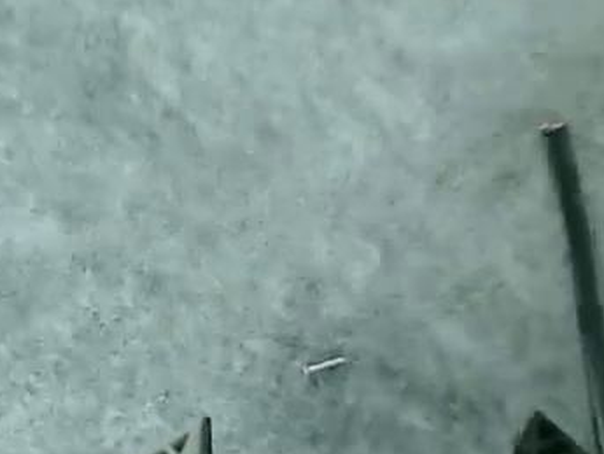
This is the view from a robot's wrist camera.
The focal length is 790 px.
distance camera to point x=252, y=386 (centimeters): 16.5
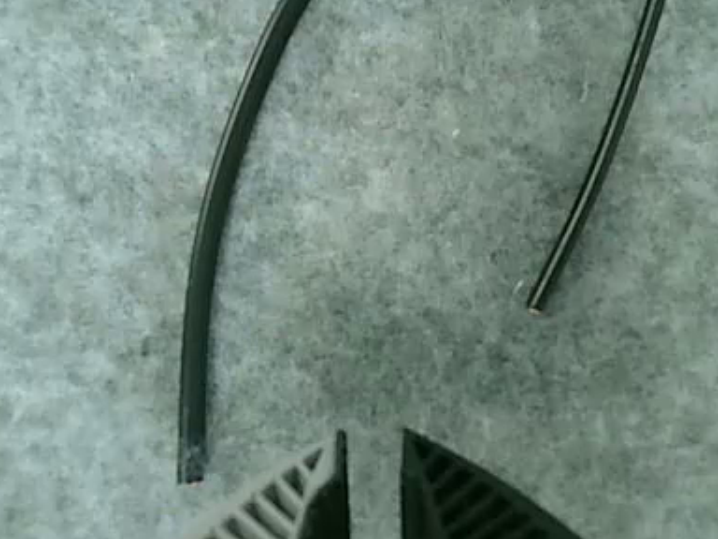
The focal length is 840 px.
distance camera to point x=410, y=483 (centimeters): 11.9
